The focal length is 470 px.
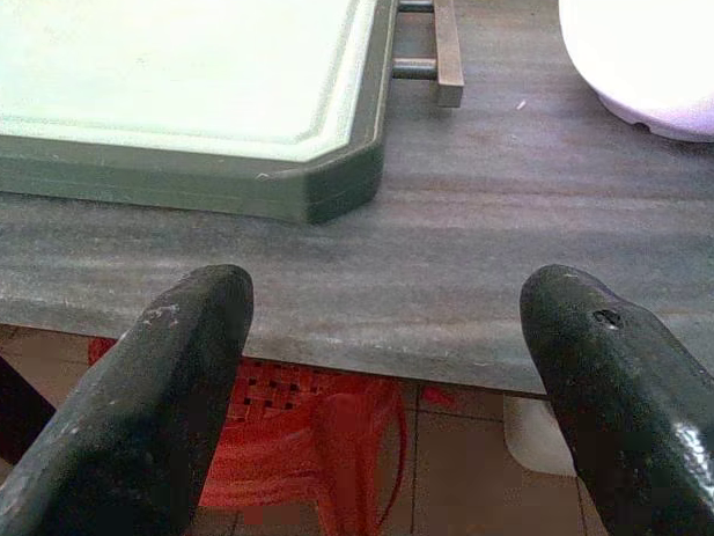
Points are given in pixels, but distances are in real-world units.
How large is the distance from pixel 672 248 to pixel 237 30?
0.670ft

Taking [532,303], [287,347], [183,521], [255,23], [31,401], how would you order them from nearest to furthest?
[183,521]
[532,303]
[287,347]
[255,23]
[31,401]

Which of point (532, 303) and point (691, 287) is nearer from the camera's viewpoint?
point (532, 303)

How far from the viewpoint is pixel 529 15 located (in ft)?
0.987

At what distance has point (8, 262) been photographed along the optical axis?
14.9cm

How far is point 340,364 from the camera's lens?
14.1cm

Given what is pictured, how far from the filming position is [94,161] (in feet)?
0.504

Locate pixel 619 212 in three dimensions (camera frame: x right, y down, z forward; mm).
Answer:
(98, -21, 175)

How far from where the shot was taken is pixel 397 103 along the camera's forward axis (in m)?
0.220

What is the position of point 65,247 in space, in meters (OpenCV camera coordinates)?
(-0.096, -0.007, 0.154)

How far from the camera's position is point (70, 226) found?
159 millimetres

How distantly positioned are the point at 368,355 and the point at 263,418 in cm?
27.0

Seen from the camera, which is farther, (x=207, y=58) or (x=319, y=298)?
(x=207, y=58)

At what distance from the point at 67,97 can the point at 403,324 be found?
14.9 centimetres

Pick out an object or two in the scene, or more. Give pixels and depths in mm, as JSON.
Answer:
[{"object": "tray", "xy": [182, 92], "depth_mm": 180}]

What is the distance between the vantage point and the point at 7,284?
0.145 meters

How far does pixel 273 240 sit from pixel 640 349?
0.380 ft

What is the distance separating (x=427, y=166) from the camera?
0.189 metres
